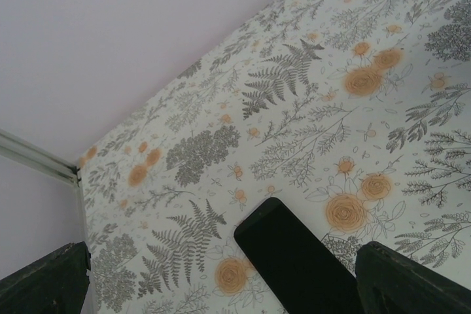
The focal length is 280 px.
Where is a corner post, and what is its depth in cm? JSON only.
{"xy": [10, 150], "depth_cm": 50.8}
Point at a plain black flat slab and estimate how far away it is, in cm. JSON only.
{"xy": [295, 258], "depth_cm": 29.7}
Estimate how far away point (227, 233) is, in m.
0.353
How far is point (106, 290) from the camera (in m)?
0.402
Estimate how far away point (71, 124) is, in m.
0.549
